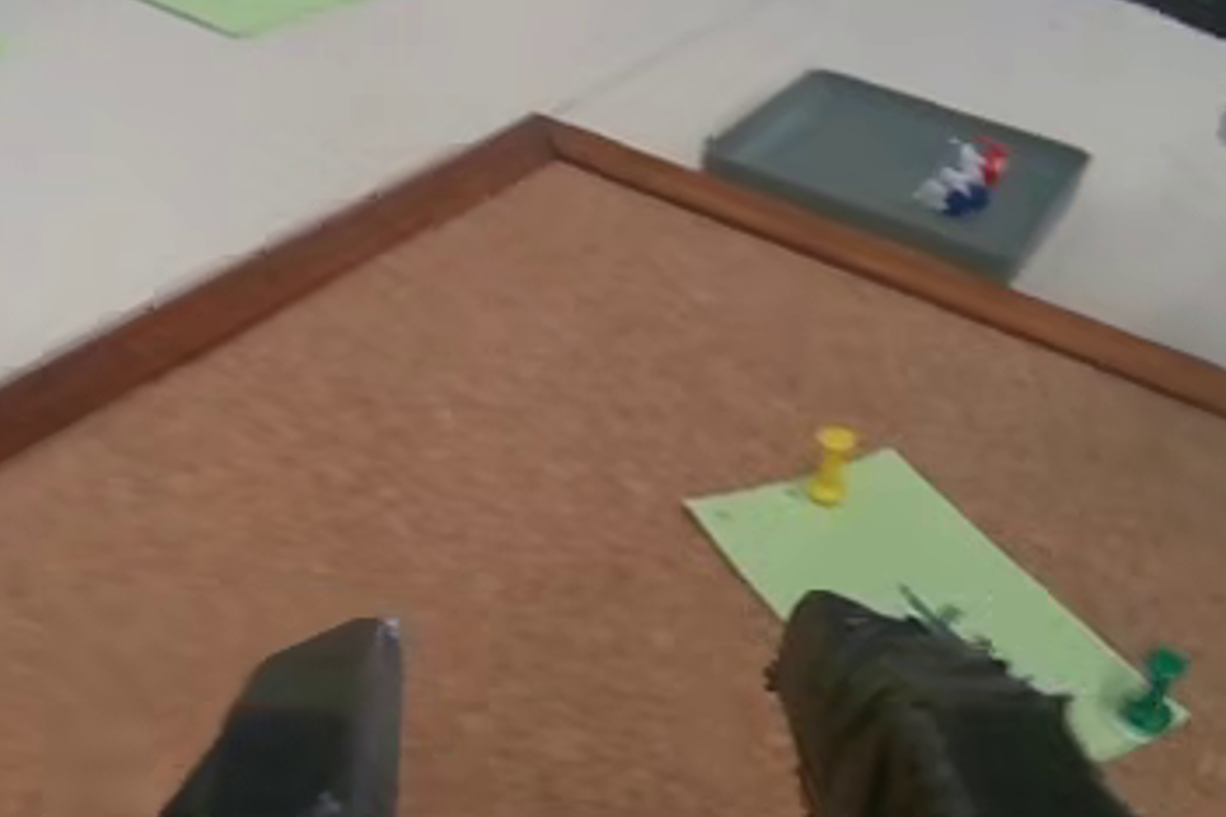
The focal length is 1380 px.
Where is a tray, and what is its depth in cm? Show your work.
Location: (888, 165)
Edges: (756, 109), (1053, 221)
Apparent size = √((1053 − 756)² + (221 − 109)²) = 317 px
True size ≈ 9.2 cm
Distance from the camera = focal length × true size / apparent size = 1380 × 9.2 / 317 = 40.1 cm
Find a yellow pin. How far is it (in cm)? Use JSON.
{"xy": [829, 466], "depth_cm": 24.8}
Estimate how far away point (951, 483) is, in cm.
26.1
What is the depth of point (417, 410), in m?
0.260
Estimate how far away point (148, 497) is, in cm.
23.1
